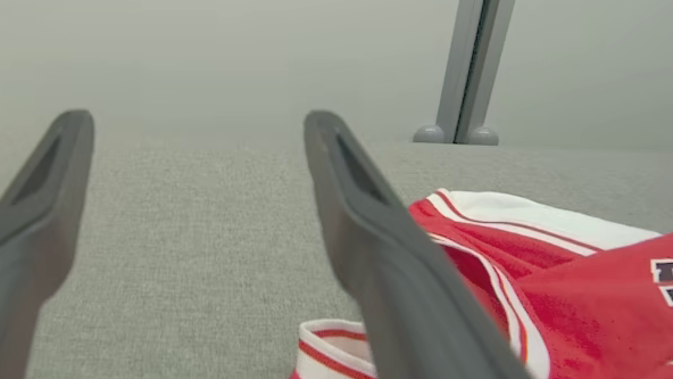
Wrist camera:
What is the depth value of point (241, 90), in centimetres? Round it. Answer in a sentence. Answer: From where the picture was taken, point (241, 90) is about 72 centimetres away.
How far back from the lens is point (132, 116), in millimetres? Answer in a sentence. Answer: The camera sees point (132, 116) at a depth of 726 millimetres.
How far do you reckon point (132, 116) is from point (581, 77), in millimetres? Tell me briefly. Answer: Straight-line distance, point (132, 116) to point (581, 77): 592 millimetres.
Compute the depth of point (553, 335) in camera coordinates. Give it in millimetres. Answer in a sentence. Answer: From where the picture was taken, point (553, 335) is about 281 millimetres away.
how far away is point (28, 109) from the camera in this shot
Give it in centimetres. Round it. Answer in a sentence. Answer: In camera coordinates, point (28, 109) has a depth of 70 centimetres.
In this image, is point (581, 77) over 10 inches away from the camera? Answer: yes
